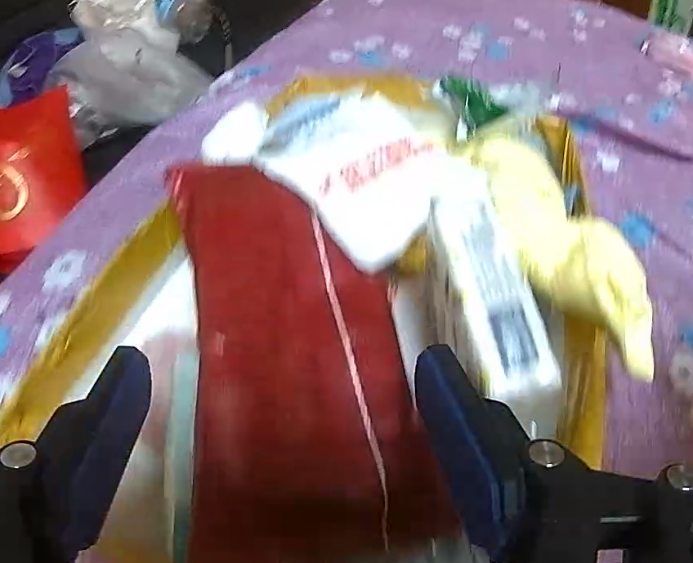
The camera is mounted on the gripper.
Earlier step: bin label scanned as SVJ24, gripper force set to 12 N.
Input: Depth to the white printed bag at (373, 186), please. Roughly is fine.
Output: In this image, the depth of the white printed bag at (373, 186) is roughly 17 centimeters.
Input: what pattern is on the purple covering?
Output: White and blue flowers
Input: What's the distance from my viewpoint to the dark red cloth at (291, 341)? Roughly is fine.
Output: The estimated depth of the dark red cloth at (291, 341) from the camera is 13 centimeters.
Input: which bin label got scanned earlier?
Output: The scanned bin label was SVJ24.
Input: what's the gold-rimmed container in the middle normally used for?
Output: Holding or carrying items
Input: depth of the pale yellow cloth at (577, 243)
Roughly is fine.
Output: The distance between the camera and the pale yellow cloth at (577, 243) comes out to 18 centimeters.
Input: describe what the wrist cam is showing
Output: Two dark gripper fingers are over a gold-edged container holding a dark red item, a white printed bag, a small white box and something pale yellow, all on a purple flowered cover.
